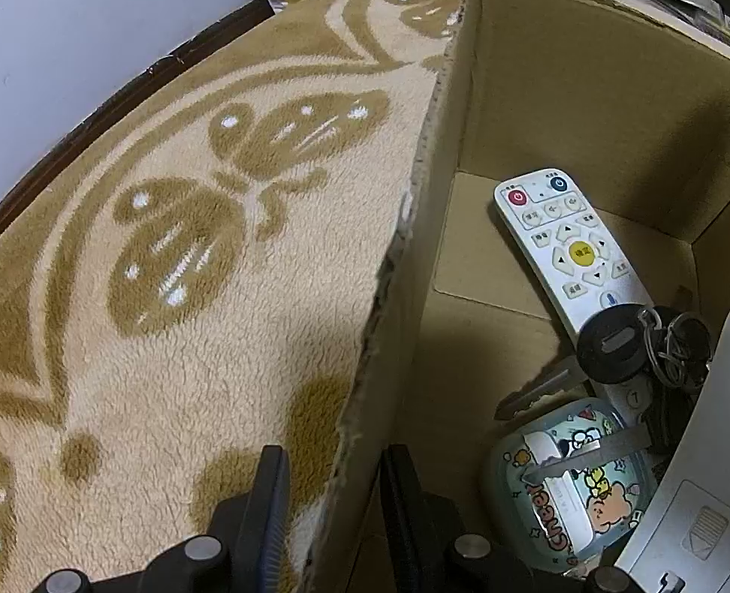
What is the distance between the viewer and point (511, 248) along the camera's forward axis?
19.3cm

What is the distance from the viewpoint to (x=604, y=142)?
0.561ft

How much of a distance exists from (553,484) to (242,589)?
0.104m

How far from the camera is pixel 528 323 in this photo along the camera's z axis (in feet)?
0.581

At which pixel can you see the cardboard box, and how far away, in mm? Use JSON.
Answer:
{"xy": [602, 76], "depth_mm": 144}

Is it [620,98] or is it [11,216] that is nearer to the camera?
[620,98]

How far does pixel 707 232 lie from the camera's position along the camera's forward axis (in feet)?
0.600

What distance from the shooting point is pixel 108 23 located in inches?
30.46

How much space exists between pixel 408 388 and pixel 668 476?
0.323ft

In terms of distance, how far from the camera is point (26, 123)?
744 mm

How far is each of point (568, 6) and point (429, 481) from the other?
17.4 cm

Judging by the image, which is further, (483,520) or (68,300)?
(68,300)

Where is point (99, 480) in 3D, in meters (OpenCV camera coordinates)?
(-0.114, 0.078, 0.165)

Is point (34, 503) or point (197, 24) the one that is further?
point (197, 24)

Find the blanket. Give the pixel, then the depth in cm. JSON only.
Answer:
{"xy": [39, 317], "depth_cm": 21.4}

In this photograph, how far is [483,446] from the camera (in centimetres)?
15.7

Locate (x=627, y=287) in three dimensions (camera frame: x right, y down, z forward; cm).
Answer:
(10.4, -0.6, 16.3)

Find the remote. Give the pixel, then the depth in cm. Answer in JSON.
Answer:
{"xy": [565, 249], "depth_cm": 17.2}

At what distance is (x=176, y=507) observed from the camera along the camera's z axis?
0.516ft

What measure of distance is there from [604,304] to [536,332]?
0.098 feet
